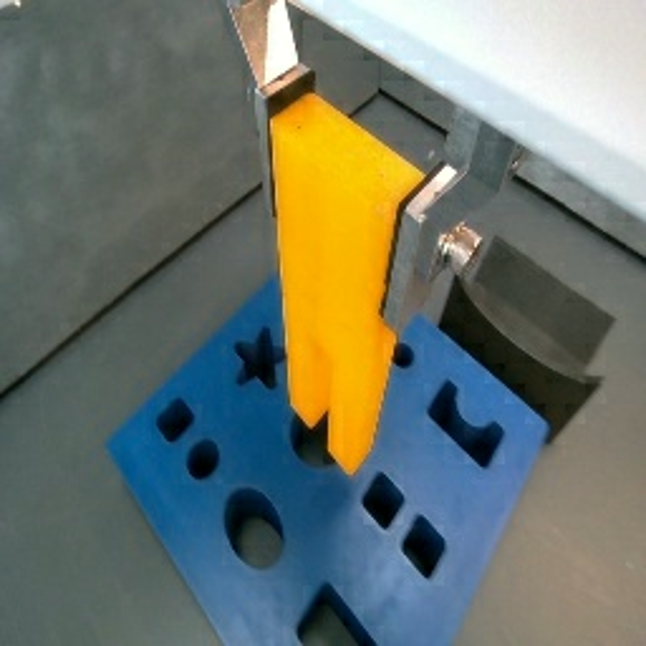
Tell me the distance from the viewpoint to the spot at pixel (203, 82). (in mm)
429 mm
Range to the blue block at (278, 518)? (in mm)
253 mm
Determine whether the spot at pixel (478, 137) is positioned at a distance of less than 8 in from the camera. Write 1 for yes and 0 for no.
1
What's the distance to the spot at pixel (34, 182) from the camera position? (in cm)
34.8 cm
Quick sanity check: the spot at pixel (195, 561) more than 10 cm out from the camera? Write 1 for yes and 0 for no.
1
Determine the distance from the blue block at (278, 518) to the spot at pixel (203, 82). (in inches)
14.0 in
